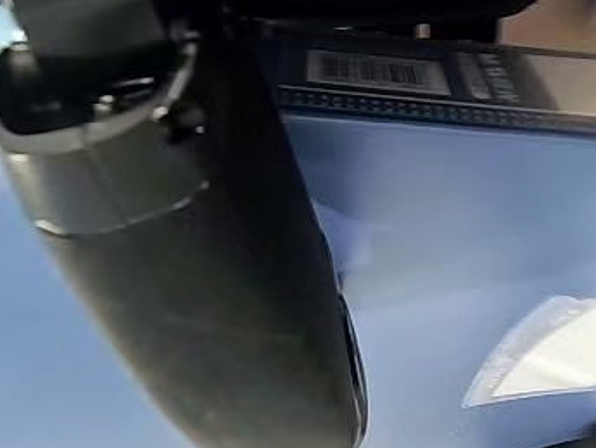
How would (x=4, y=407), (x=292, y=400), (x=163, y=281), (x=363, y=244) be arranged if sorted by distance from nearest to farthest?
(x=163, y=281) → (x=292, y=400) → (x=363, y=244) → (x=4, y=407)

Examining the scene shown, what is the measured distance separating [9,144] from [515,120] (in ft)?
0.258

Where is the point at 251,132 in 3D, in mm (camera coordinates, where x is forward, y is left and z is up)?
(65, 6, 11)

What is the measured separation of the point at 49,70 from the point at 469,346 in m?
0.128

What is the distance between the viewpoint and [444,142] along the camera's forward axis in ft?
0.304

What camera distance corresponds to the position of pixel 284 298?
74 mm

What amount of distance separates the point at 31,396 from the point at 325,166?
4.52 inches

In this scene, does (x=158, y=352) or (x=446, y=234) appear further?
(x=446, y=234)

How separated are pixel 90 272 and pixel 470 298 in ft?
0.313

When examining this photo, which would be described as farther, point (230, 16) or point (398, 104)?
point (398, 104)

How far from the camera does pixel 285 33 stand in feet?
0.344

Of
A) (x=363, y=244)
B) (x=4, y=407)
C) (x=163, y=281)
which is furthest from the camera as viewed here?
(x=4, y=407)

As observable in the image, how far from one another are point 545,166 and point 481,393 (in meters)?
0.099

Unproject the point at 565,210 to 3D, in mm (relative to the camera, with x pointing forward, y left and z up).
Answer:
(108, -56, 3)

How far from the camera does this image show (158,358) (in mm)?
77

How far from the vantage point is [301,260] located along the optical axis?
0.075m

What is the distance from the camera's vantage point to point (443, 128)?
0.091 metres

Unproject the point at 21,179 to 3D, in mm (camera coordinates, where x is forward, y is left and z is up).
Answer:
(62, 31, 5)

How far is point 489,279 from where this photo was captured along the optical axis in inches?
4.97

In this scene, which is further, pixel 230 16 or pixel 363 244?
pixel 363 244

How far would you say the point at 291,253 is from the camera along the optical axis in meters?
0.073

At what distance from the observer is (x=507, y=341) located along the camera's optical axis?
0.491 ft

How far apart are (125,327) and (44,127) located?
0.092ft
